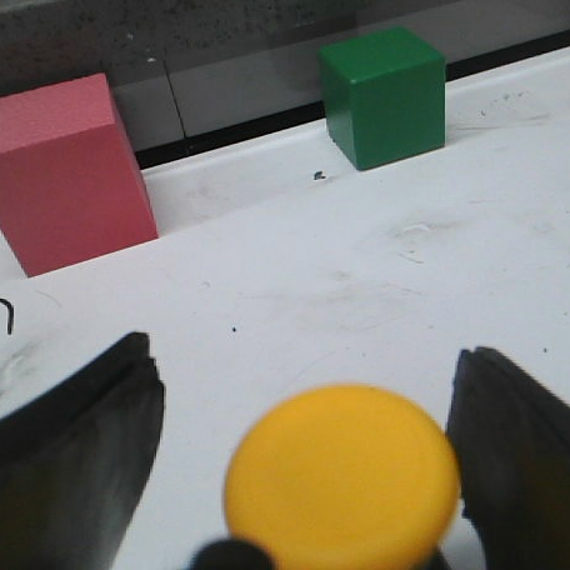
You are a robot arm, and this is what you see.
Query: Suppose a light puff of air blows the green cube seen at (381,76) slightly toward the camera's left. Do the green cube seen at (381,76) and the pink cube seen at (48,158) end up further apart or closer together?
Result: Closer together.
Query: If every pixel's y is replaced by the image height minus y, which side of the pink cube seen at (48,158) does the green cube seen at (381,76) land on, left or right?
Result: Right.
